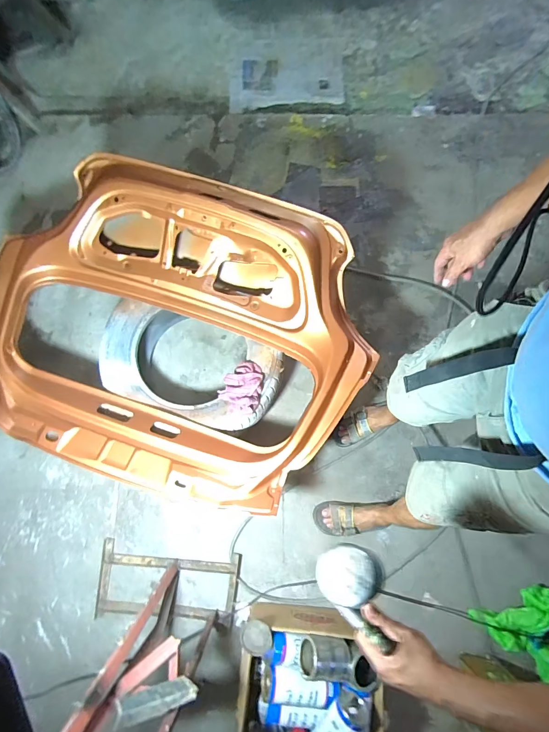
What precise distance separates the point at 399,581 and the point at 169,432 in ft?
3.007

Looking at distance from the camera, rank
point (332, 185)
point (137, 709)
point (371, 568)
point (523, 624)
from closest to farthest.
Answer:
1. point (371, 568)
2. point (137, 709)
3. point (523, 624)
4. point (332, 185)

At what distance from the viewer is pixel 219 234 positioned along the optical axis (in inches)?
42.16

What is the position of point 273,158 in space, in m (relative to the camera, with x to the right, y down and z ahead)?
(-0.007, -0.873, 1.566)

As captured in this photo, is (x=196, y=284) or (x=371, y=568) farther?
(x=196, y=284)

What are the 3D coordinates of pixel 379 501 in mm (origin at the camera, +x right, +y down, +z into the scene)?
(372, 485, 1190)

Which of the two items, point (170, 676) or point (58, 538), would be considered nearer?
point (170, 676)

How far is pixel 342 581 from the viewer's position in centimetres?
43.6

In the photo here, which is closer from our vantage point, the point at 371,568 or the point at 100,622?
the point at 371,568

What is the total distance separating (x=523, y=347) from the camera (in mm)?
398

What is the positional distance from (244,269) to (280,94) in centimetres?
111.8

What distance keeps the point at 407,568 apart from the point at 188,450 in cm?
84.9

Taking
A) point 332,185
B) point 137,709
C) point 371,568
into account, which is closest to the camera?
point 371,568

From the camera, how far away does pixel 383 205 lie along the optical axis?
1523 millimetres

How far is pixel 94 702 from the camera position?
616 mm

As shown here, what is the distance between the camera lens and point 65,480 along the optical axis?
120.2 centimetres

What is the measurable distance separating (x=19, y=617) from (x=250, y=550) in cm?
80.6

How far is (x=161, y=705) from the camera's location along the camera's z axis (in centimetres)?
66.6

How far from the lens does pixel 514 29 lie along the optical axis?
6.158 feet

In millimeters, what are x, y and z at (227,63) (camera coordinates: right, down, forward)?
(-231, -1435, 1800)

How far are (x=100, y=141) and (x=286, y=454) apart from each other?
61.45 inches

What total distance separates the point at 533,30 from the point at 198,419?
2.437 metres

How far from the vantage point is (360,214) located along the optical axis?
4.929 ft
